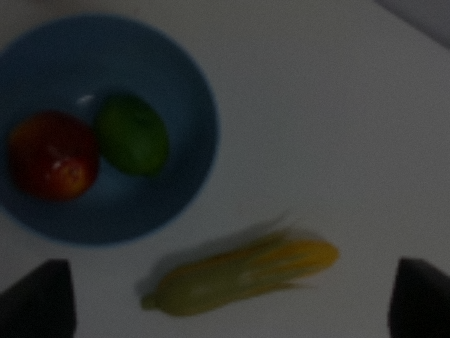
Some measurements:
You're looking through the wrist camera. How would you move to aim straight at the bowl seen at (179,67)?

Go 3.2 centimetres left and 0.9 centimetres up.

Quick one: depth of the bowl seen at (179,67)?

It's about 40.6 centimetres away.

